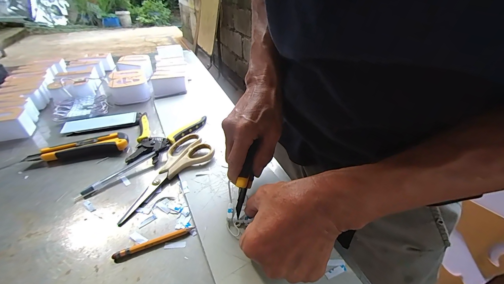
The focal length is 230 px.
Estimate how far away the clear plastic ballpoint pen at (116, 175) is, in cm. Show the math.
Edge pixels: (73, 199), (155, 153)
True size across the line of sight ≈ 14.8 cm
Size in pixels = √((155 - 73)² + (199 - 153)²) = 94 px
Depth = focal length × true size / size in pixels = 230 × 14.8 / 94 = 36.2 cm
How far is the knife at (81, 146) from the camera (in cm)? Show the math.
Edge pixels: (21, 160), (128, 144)
True size across the line of sight ≈ 18.8 cm
Size in pixels = √((128 - 21)² + (160 - 144)²) = 108 px
Depth = focal length × true size / size in pixels = 230 × 18.8 / 108 = 40.0 cm
